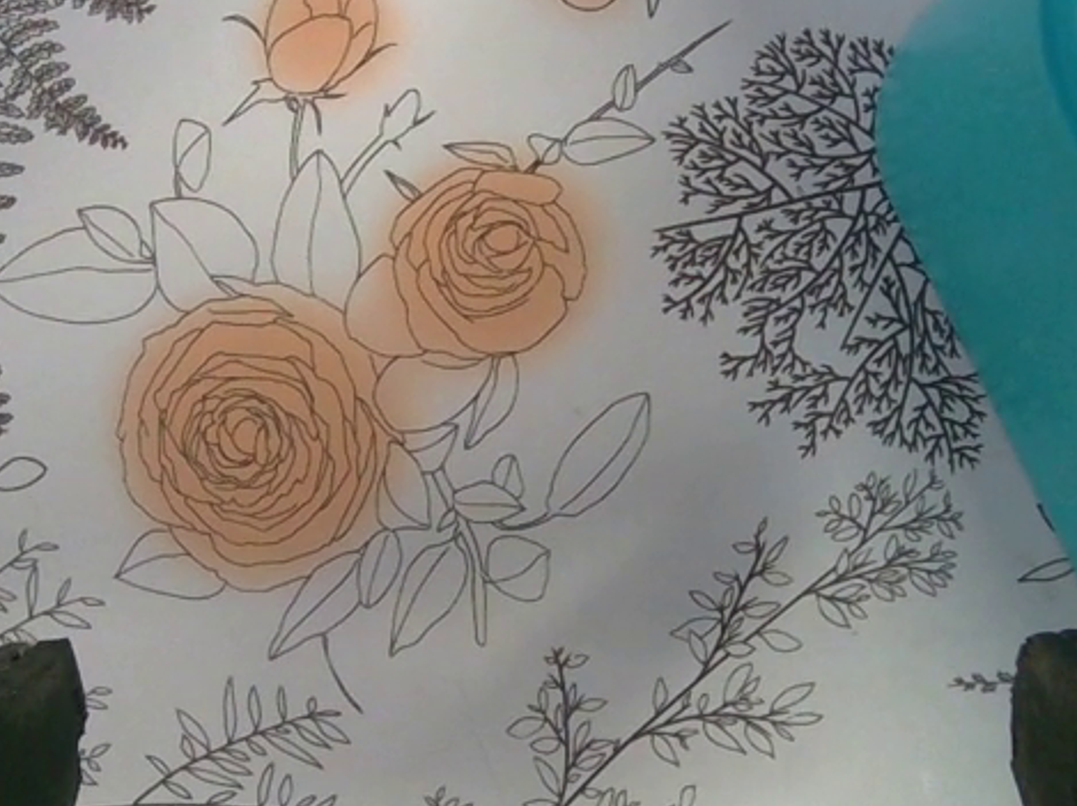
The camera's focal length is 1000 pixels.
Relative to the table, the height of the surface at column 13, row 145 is 0.0 centimeters.
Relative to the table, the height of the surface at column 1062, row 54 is 5.3 centimeters.
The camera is 13.5 centimeters above the table.
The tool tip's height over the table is 4.0 centimeters.
